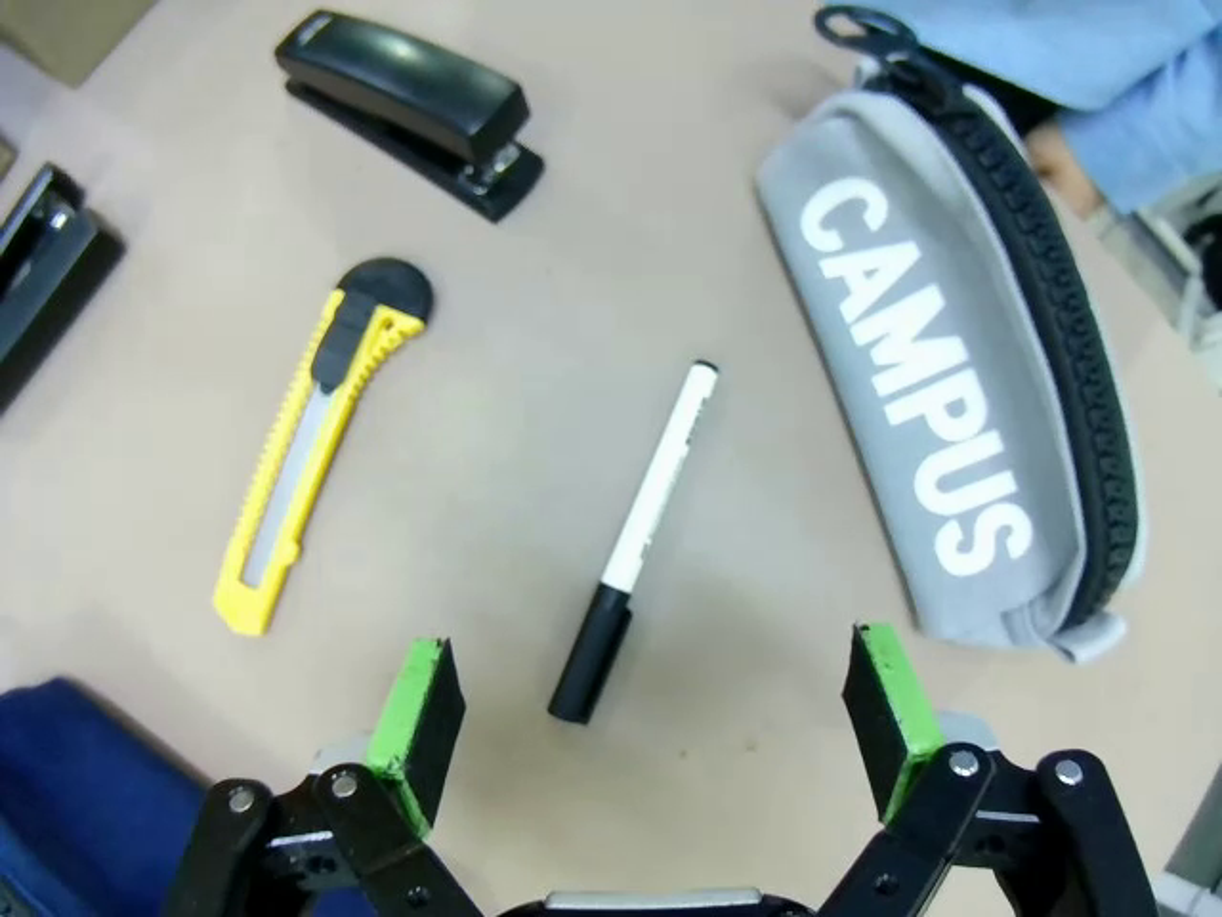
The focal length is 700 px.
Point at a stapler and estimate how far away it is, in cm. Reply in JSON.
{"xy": [443, 113], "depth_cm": 20.5}
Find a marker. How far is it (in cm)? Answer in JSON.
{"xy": [608, 616], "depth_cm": 23.5}
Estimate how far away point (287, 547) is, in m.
0.228
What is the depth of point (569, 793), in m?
0.238
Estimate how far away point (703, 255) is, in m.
0.261
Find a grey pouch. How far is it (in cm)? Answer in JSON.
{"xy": [919, 237], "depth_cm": 21.5}
